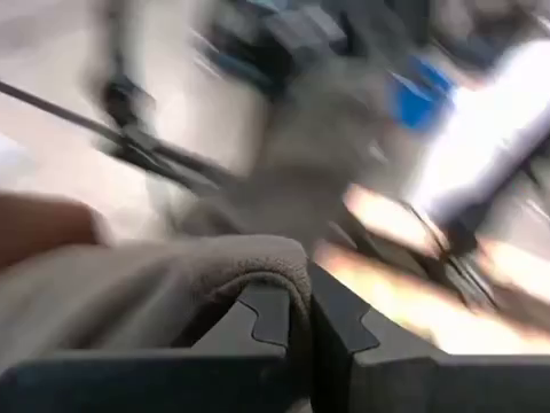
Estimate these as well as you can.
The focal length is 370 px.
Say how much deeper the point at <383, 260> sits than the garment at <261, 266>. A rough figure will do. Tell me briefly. The point at <383, 260> is farther by 24 inches.
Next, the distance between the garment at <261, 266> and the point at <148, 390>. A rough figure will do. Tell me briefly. About 2 inches.
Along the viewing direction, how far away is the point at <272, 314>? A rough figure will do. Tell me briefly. Looks like 3 inches.
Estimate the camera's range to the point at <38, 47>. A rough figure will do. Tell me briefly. Roughly 96 inches from the viewpoint.
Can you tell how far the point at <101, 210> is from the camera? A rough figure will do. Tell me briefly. Roughly 62 inches from the viewpoint.
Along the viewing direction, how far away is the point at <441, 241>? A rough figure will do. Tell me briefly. 25 inches.
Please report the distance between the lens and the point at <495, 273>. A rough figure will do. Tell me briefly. I'd say 29 inches.
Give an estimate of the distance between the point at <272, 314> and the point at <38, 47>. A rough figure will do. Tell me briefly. It comes to 121 inches.
